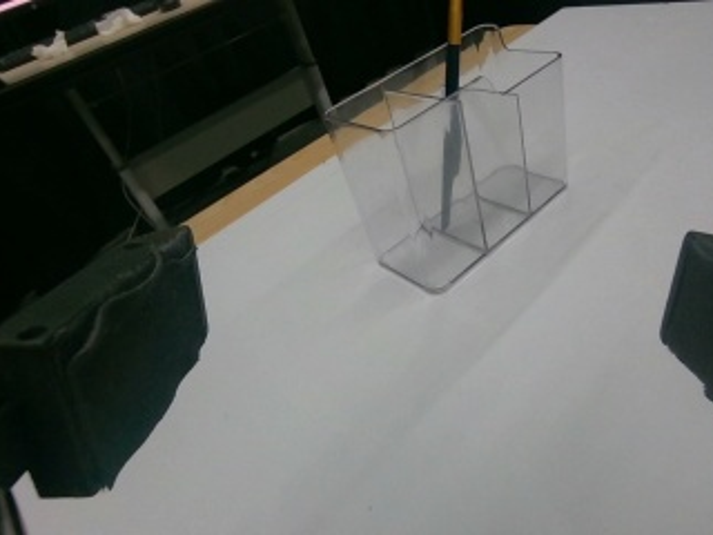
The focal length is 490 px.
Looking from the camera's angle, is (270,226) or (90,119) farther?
(90,119)

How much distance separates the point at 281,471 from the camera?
21.6 centimetres

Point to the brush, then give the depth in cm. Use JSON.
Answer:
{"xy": [451, 134], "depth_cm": 23.0}

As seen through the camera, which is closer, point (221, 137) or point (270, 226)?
point (270, 226)

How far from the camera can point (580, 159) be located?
33.1cm

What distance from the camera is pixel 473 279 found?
272 mm

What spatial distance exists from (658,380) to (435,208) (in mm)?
127

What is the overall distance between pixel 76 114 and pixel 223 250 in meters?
1.37

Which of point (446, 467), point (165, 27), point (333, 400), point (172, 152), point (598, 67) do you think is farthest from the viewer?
point (172, 152)

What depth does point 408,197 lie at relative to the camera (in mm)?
233

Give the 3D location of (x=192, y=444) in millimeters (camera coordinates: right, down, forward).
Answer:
(-80, 87, 245)

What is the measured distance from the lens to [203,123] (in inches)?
67.41

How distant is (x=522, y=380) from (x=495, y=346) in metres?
0.02

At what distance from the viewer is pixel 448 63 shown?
0.27 metres

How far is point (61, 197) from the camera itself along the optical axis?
152.4cm

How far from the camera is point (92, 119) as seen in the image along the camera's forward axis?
143.3cm

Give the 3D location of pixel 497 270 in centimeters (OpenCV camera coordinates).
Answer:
(8.1, 0.2, 27.1)

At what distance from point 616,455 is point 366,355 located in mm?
125

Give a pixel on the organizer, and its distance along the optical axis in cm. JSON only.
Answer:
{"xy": [462, 168], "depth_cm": 24.4}
